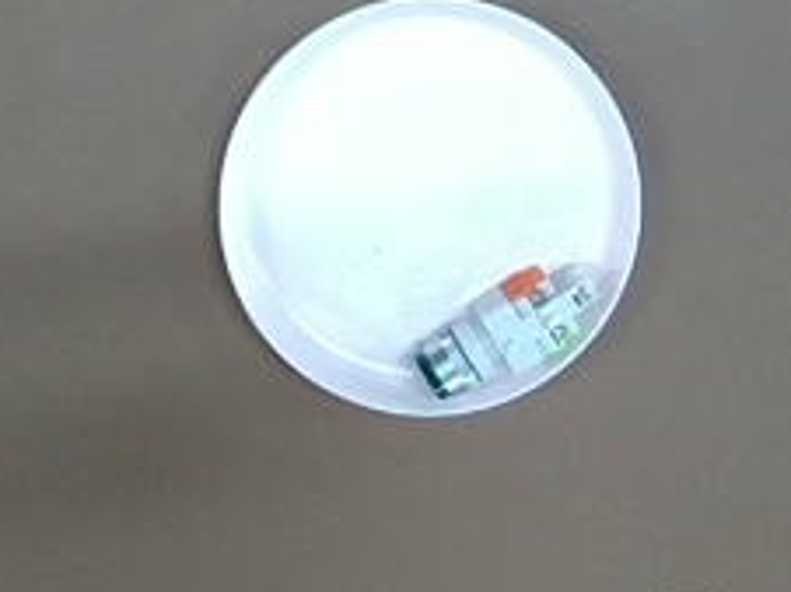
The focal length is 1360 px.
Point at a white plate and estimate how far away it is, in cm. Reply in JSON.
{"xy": [428, 148], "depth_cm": 60.7}
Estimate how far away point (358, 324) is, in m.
0.612
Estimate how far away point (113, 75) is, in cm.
60.5
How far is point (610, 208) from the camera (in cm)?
60.4
